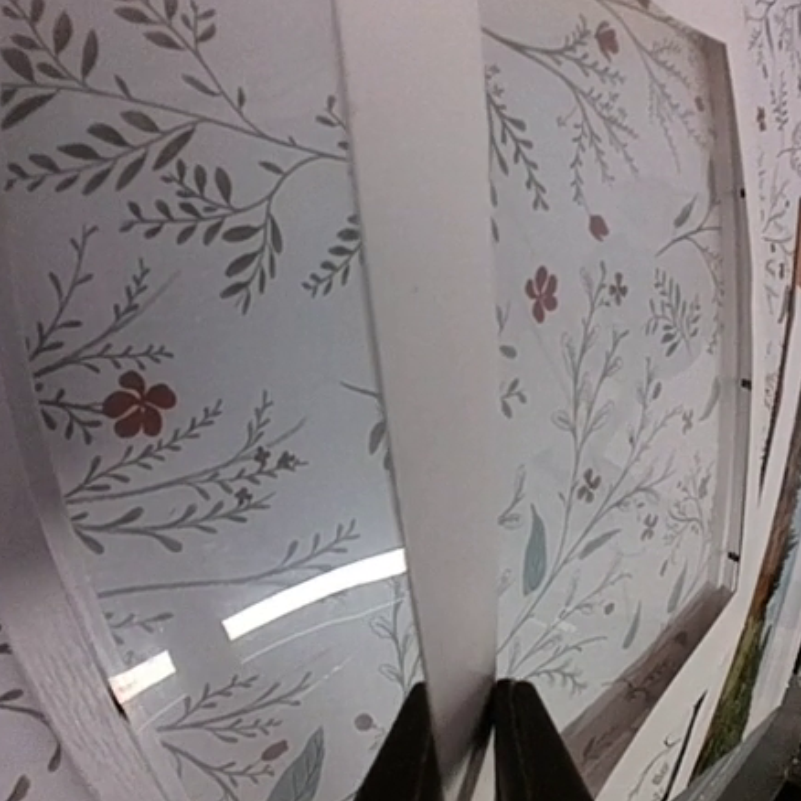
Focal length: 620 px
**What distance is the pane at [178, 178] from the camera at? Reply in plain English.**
Estimated at 11.4 cm.

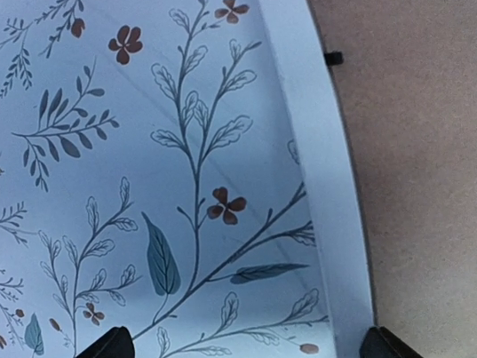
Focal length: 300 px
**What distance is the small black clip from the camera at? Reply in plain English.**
Estimated at 9.0 cm.

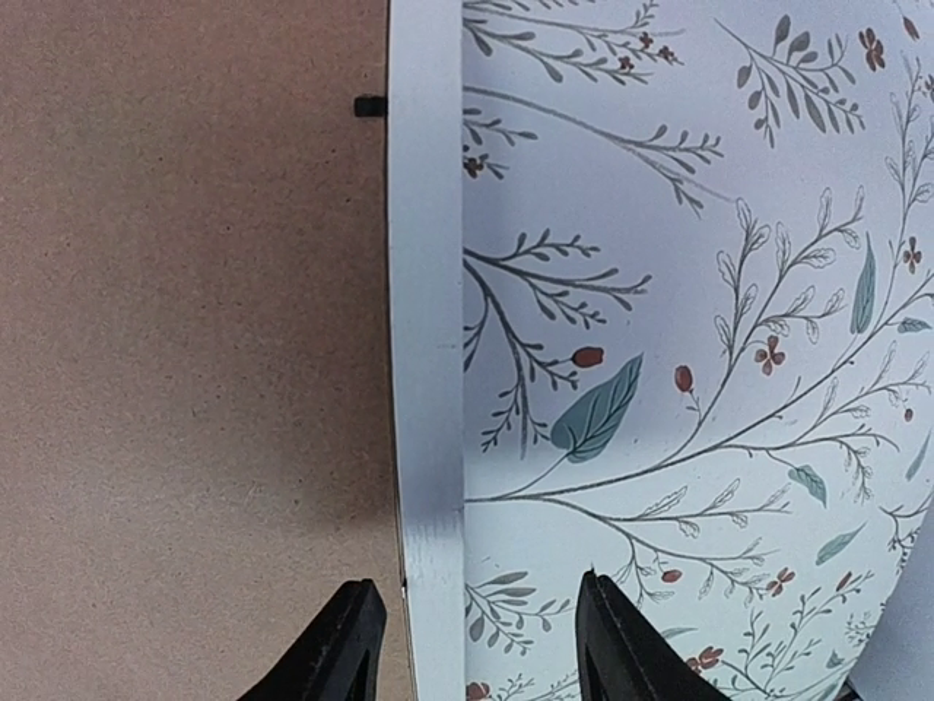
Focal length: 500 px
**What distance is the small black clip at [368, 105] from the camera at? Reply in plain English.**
Estimated at 9.3 cm.

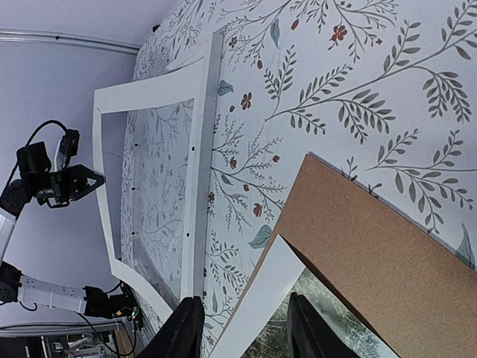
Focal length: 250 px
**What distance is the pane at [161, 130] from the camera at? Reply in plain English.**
Estimated at 42.5 cm.

